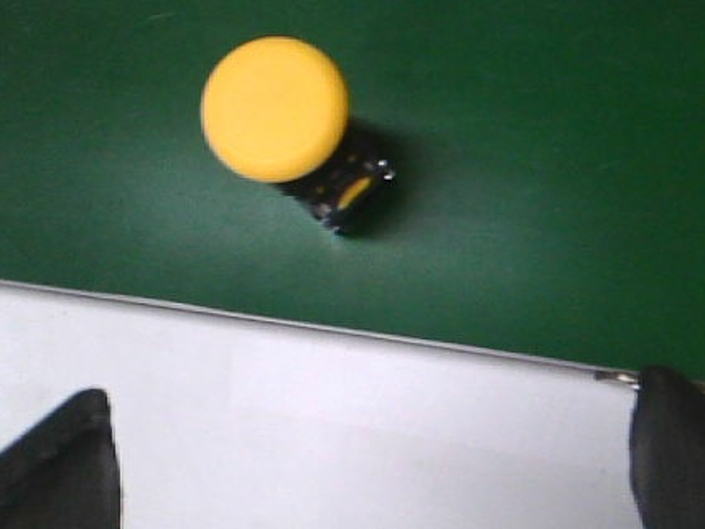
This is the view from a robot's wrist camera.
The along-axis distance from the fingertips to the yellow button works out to 9.6 cm.
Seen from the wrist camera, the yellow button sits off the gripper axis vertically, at 3.0 cm up.
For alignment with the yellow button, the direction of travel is left.
